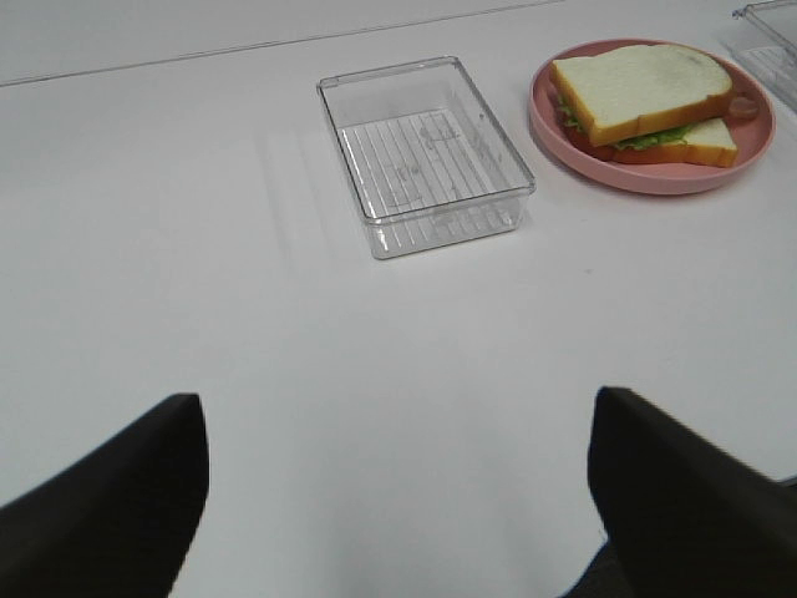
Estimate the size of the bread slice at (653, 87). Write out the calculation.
Real size ≈ 13.8 cm
Edge pixels: (569, 104), (726, 73)
Size in the image = √((726 - 569)² + (104 - 73)²) = 160 px
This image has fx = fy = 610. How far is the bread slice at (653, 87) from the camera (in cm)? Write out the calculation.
Distance from the camera = focal length · real size / size in the image = 610 · 13.8 / 160 = 52.6 cm
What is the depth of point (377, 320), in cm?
43.6
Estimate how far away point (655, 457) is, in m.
0.095
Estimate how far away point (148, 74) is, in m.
0.645
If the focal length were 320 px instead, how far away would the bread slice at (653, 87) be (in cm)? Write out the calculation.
Distance from the camera = focal length · real size / size in the image = 320 · 13.8 / 160 = 27.6 cm
